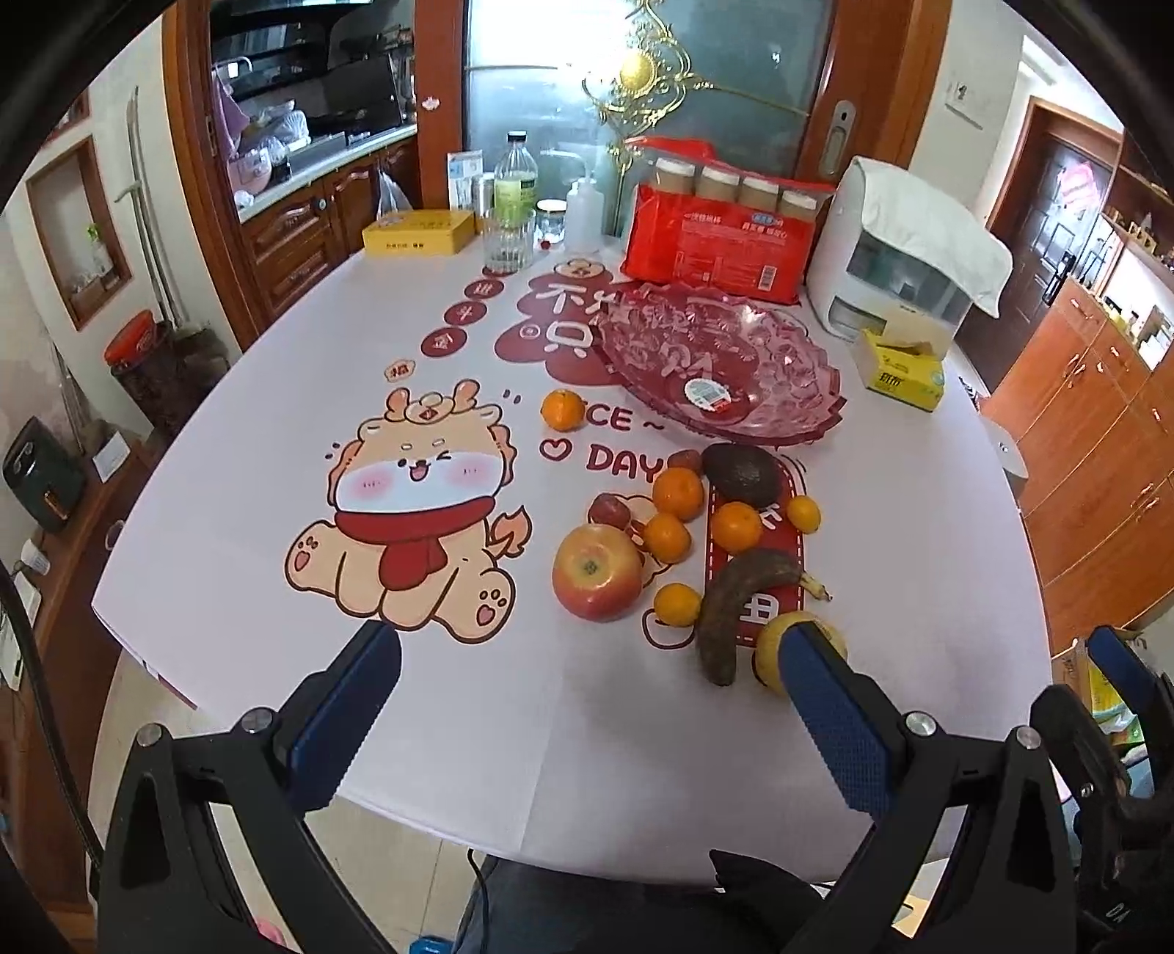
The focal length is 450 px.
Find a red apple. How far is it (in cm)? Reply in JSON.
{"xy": [599, 573], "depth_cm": 30.1}
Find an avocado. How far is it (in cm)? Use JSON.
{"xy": [742, 474], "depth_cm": 37.1}
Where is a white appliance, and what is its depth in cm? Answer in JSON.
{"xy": [903, 250], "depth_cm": 42.8}
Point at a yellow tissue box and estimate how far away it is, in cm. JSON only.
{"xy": [903, 368], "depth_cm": 50.3}
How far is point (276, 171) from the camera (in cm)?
94.7
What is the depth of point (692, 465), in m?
0.393
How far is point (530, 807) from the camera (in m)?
0.251
